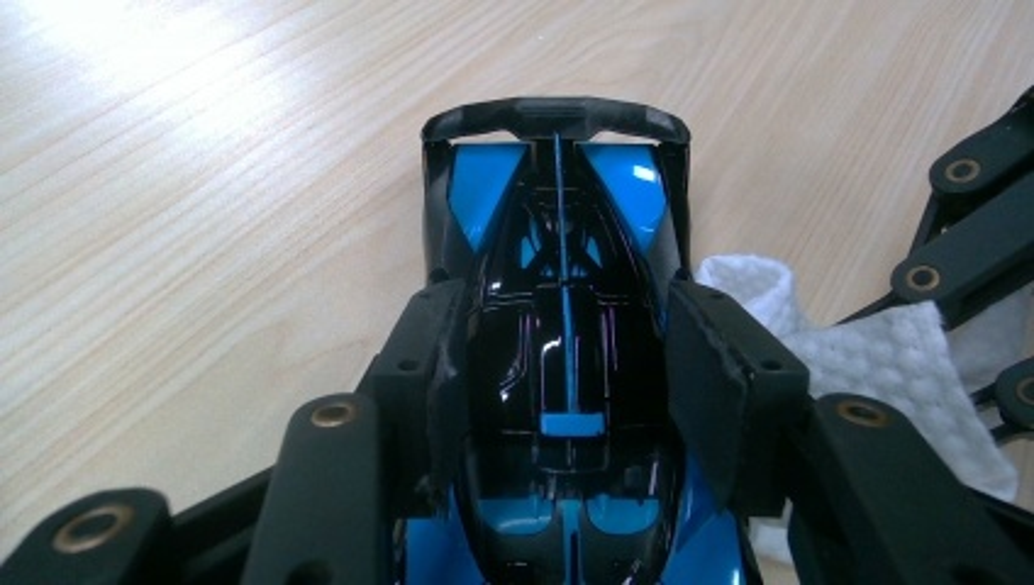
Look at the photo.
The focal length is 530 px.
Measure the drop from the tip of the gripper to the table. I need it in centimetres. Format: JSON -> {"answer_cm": 2.7}
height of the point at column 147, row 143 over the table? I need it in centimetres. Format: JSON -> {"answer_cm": 0.0}
